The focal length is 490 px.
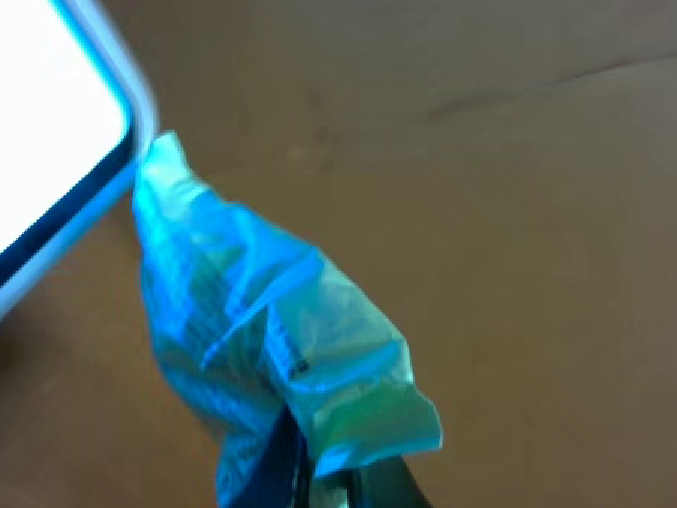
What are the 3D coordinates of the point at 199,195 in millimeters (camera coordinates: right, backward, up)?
(-32, -110, 13)

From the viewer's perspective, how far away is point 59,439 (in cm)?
20.2

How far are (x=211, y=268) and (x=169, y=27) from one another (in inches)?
6.00

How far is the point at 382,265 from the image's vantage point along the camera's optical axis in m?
0.277

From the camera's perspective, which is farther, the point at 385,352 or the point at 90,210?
the point at 90,210

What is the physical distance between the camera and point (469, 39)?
194 millimetres

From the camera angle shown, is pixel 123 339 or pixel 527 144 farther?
pixel 123 339

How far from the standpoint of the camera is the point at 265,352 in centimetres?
8.7

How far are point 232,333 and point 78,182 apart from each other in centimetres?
7.7

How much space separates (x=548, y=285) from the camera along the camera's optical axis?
0.887 feet

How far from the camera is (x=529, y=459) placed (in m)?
0.387

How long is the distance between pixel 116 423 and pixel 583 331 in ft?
0.858

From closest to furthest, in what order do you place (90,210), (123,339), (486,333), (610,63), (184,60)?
1. (90,210)
2. (610,63)
3. (184,60)
4. (123,339)
5. (486,333)

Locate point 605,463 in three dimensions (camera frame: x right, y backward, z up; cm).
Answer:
(20.6, -37.8, -16.2)

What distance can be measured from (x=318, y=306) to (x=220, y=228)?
3.1 cm

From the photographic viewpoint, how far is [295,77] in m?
0.212

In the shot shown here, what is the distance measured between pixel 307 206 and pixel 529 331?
0.155 m

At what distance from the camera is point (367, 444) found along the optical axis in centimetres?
7.4

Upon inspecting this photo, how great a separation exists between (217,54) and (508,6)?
120 millimetres

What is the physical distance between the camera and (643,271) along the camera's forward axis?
0.841 feet

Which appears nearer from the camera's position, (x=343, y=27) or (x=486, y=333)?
(x=343, y=27)

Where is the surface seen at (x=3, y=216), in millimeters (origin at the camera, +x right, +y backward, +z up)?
(-84, -119, 9)

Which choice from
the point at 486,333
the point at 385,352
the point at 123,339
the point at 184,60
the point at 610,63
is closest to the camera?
the point at 385,352
